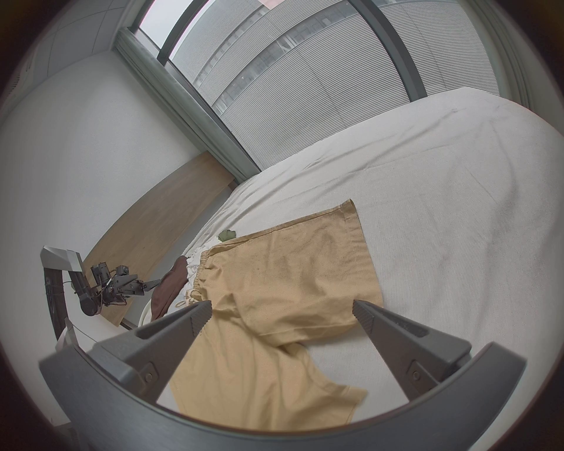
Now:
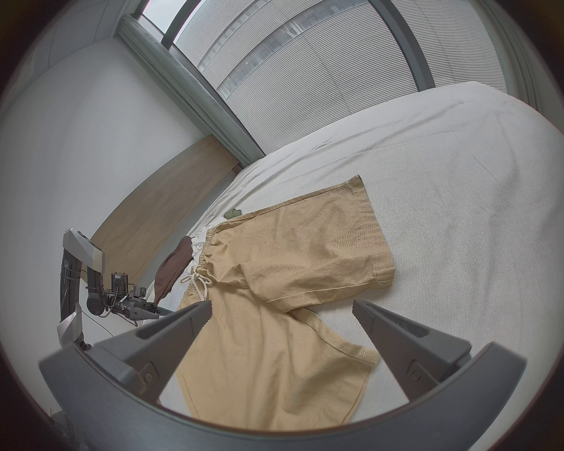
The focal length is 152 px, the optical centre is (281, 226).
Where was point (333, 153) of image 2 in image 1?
[325, 172]
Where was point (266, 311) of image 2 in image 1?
[258, 343]
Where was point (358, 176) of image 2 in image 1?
[350, 200]
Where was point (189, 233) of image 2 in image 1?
[184, 253]
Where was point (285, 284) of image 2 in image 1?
[274, 320]
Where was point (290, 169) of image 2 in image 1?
[283, 188]
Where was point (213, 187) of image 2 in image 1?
[209, 203]
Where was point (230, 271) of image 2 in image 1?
[223, 299]
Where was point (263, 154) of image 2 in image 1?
[259, 170]
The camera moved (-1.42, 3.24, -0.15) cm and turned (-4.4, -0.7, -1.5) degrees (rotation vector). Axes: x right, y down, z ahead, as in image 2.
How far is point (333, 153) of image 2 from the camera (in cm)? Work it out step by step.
Same point in image 1: (325, 172)
Lens distortion: too large to triangulate
Estimated depth ≈ 45.8 cm
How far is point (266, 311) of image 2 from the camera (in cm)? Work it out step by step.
Same point in image 1: (258, 343)
Lens distortion: too large to triangulate
Estimated depth ≈ 20.5 cm
